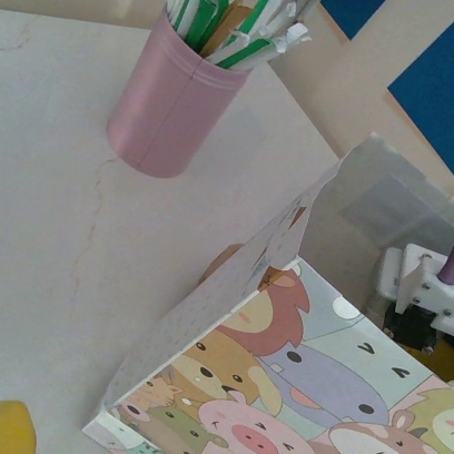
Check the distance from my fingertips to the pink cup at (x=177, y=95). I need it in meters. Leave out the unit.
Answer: 0.38
